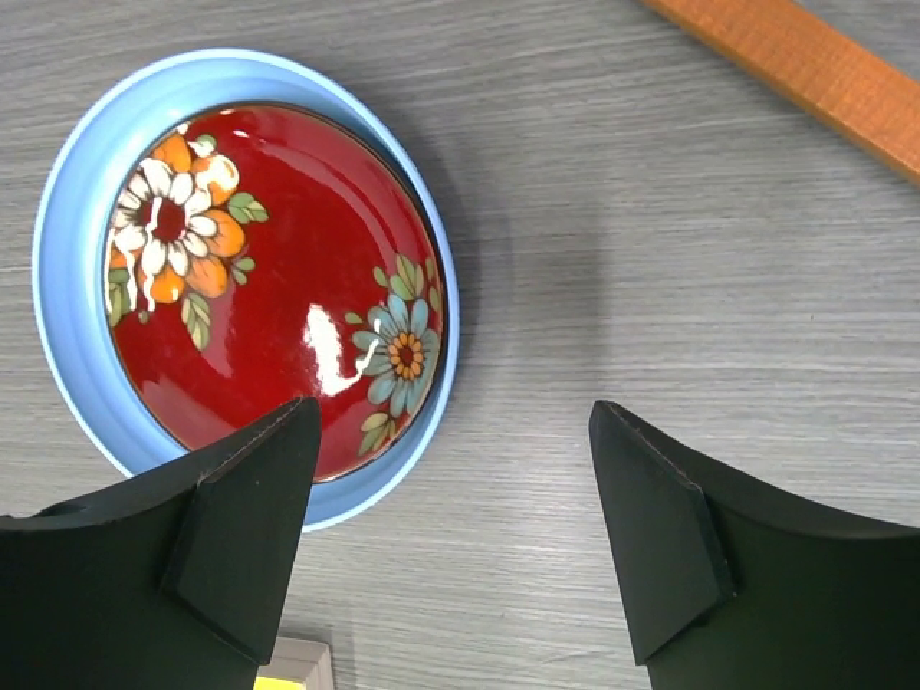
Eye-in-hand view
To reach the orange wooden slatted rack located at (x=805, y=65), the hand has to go right.
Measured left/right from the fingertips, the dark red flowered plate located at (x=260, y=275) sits 0.082 m left.
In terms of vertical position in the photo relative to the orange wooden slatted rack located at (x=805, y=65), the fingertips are further down.
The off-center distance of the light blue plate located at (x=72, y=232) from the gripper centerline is 0.170 m left.
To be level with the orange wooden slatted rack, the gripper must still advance 0.093 m.
